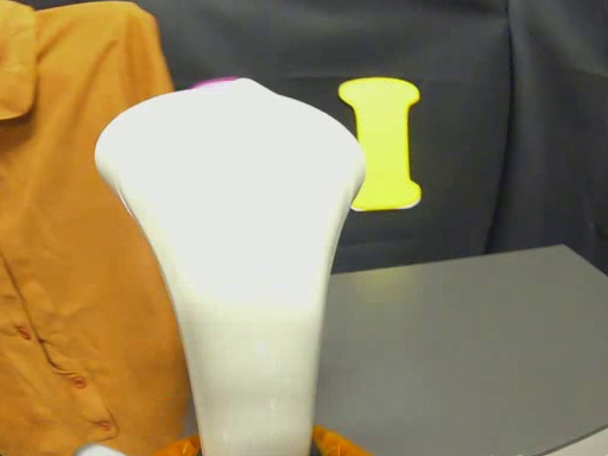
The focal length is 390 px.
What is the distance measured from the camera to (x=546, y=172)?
0.769 metres

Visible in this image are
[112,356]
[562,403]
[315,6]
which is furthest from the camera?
[315,6]

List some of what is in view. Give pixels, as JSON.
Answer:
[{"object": "black cloth booth wall", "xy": [561, 65]}]

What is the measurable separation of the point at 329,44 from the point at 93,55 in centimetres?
53.0

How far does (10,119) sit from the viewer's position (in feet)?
0.817

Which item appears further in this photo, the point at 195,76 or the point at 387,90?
the point at 387,90

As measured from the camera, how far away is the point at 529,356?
0.310 meters

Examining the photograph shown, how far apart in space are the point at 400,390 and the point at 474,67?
2.587 ft

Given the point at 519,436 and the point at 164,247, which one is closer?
the point at 164,247

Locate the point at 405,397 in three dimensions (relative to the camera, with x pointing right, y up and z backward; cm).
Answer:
(8.7, -15.6, -28.4)

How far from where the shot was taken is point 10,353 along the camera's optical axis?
1.007ft

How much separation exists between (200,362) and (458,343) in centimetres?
31.5

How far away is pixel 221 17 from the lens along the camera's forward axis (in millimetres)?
616

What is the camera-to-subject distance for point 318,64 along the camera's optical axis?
69.1 cm

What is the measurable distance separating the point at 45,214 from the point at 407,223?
754 millimetres

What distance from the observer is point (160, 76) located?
0.289m

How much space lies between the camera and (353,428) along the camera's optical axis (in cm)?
25.7

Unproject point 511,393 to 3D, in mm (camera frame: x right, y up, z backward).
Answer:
(182, -152, -268)
